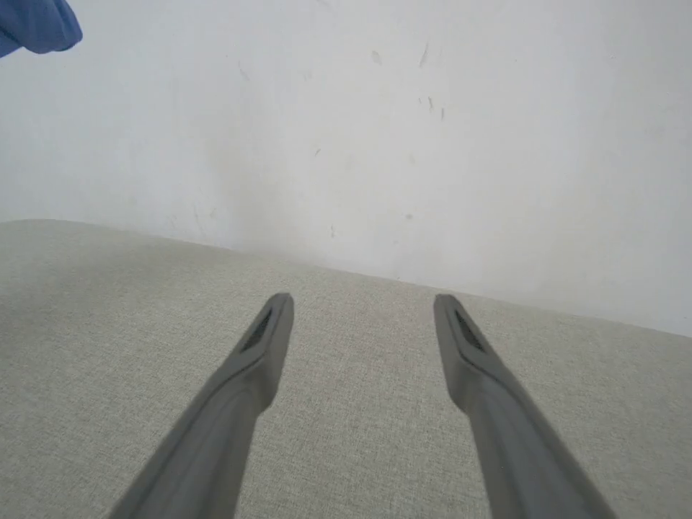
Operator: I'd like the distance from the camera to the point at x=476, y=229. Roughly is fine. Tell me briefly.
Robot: Roughly 0.53 meters from the viewpoint.
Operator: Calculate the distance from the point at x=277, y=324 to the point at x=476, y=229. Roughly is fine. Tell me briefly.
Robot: They're about 0.49 meters apart.
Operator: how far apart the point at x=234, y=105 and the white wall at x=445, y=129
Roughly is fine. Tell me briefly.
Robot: My estimate is 0.33 meters.
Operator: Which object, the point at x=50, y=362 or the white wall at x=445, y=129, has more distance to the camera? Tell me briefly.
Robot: That's the white wall at x=445, y=129.
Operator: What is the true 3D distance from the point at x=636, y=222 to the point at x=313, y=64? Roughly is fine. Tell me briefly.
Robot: Straight line: 0.49 meters.
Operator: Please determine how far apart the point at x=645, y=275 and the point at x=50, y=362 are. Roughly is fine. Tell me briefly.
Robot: That's roughly 0.68 meters.
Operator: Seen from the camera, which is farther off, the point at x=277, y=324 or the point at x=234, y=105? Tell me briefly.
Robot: My answer is the point at x=234, y=105.
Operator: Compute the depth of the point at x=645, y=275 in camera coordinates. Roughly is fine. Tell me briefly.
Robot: 0.48 meters or so.
